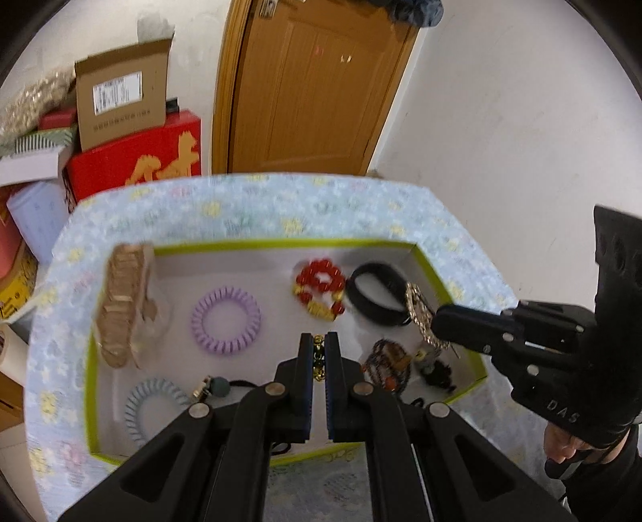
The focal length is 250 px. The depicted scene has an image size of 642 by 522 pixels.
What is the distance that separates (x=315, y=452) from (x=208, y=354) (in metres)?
0.096

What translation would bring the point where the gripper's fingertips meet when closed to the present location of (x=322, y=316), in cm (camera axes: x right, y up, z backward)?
(0.4, 0.4, -5.9)

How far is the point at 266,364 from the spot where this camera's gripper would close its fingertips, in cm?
5.3

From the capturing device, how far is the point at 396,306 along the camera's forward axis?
0.220 metres

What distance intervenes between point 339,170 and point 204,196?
3.712 ft

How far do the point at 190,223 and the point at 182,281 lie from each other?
0.263 ft

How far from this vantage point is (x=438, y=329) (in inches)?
5.36

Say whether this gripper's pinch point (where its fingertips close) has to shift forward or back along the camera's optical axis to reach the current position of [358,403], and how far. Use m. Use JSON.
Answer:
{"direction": "back", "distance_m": 0.057}

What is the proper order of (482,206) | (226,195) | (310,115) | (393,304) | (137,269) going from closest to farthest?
(137,269) < (393,304) < (226,195) < (310,115) < (482,206)

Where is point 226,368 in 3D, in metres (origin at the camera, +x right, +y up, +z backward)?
(-0.062, -0.063, -0.151)

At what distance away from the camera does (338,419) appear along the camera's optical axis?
70 millimetres

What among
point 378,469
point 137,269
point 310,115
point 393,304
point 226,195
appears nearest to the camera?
point 378,469

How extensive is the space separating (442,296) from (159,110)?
716 millimetres

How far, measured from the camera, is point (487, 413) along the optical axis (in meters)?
0.164

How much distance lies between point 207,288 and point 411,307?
15.3cm

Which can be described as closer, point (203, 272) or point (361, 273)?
point (203, 272)

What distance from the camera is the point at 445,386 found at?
168mm

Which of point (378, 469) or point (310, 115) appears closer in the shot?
point (378, 469)

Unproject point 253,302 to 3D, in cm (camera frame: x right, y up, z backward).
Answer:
(-4.9, -2.1, -18.4)

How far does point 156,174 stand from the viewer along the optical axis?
0.546 m

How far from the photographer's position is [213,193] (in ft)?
0.884

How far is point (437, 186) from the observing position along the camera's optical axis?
3.743 ft

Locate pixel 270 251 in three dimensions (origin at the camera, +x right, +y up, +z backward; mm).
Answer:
(-38, 20, -197)

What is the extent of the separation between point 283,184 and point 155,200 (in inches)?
6.70

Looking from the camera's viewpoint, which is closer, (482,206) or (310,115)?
(310,115)

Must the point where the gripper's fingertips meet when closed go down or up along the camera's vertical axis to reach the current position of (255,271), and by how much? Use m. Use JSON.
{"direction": "up", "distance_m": 0.039}

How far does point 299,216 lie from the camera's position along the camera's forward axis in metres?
0.275
